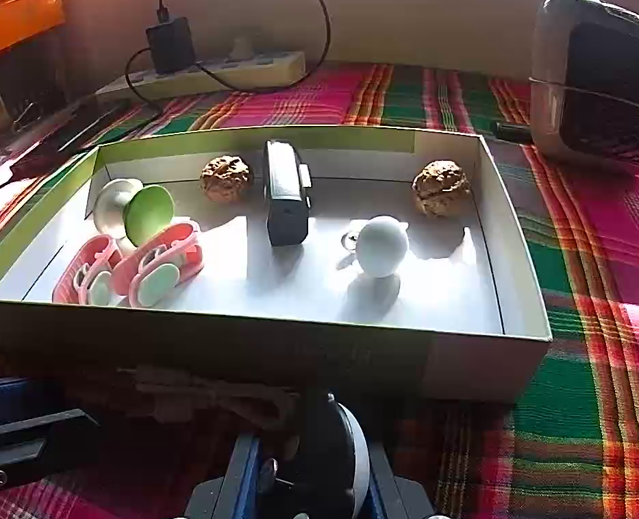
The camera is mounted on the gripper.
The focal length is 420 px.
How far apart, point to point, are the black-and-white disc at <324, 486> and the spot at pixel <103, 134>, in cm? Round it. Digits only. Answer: 41
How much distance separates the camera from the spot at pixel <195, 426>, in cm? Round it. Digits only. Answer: 13
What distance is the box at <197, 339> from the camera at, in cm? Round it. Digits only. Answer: 13
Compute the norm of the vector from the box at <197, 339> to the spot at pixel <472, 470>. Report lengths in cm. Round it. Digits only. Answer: 10
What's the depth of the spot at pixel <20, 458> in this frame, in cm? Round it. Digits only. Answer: 8
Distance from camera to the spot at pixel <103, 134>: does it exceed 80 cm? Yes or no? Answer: no
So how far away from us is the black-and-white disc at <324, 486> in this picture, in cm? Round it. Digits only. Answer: 9
